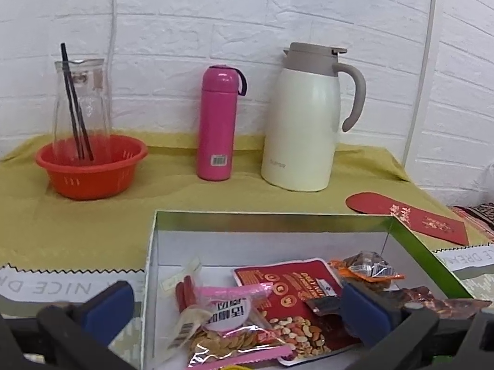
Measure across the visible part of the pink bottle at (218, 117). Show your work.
Physical span: about 20.3 cm
Opposite edges: (208, 180), (227, 66)
Apparent span = sqrt((227 - 208)^2 + (180 - 66)^2) = 116 px
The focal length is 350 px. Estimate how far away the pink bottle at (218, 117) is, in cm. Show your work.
Distance from the camera = focal length * physical span / apparent span = 350 * 20.3 / 116 = 61.2 cm
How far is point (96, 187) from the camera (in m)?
0.489
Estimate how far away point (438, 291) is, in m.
0.312
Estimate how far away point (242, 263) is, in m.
0.386
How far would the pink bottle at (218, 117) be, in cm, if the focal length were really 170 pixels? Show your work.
Distance from the camera = focal length * physical span / apparent span = 170 * 20.3 / 116 = 29.8 cm
